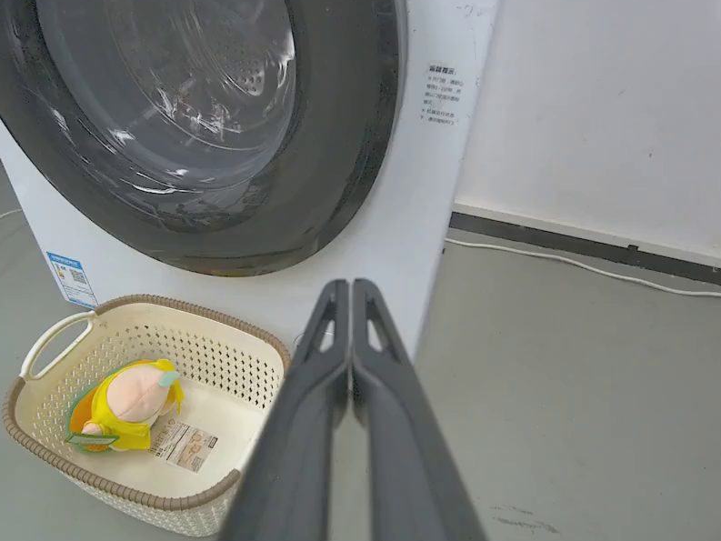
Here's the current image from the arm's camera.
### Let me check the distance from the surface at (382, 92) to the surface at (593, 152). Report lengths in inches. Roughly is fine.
27 inches

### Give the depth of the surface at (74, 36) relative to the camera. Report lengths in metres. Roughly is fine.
0.46 metres

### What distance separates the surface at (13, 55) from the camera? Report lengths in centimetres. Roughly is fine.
45 centimetres

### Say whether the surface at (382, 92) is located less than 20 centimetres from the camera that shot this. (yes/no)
no

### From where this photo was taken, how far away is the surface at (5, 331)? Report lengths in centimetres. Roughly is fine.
74 centimetres

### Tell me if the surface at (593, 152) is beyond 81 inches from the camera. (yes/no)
no

